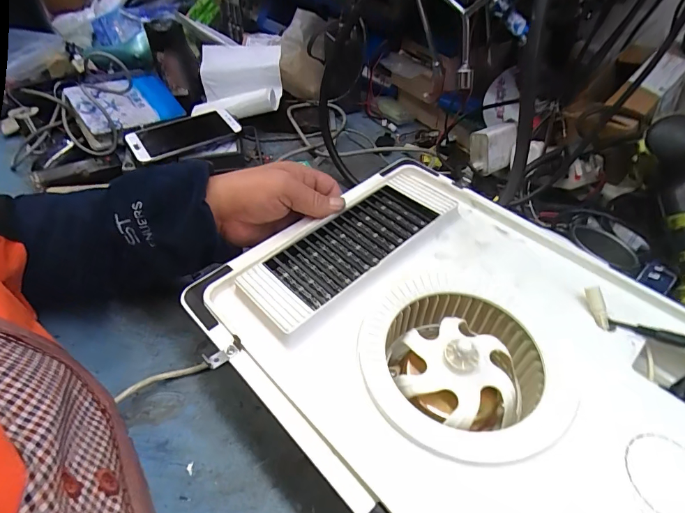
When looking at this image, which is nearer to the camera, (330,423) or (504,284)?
(330,423)

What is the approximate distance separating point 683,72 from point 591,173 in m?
0.166

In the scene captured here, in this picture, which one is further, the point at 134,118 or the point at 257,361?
the point at 134,118

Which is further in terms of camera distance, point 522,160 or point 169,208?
point 522,160

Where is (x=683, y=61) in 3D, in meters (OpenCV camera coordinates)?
(0.411, -0.235, 0.477)

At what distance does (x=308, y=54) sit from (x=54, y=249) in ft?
1.516

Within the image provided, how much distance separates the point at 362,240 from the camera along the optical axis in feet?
1.240

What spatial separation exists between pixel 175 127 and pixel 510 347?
1.811 feet

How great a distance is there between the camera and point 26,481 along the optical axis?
0.165m

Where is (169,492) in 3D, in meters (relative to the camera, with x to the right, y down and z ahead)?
(-0.139, 0.189, 0.317)

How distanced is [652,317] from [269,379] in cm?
30.3

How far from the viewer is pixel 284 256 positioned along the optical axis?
352 mm

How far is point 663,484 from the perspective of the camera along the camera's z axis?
23.6cm

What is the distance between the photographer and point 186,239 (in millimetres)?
351

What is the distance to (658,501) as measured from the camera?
0.756 feet

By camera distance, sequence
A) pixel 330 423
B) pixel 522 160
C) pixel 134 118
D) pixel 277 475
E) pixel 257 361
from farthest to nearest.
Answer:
pixel 134 118 → pixel 522 160 → pixel 277 475 → pixel 257 361 → pixel 330 423

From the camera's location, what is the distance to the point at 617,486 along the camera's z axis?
0.236 metres

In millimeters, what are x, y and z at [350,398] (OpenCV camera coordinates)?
(6, 97, 272)

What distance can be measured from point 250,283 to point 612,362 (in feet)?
0.930

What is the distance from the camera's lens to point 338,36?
590 millimetres

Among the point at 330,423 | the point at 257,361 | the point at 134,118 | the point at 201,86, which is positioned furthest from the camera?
the point at 201,86

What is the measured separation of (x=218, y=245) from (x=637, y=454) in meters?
0.343

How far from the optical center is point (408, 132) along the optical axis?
688 millimetres
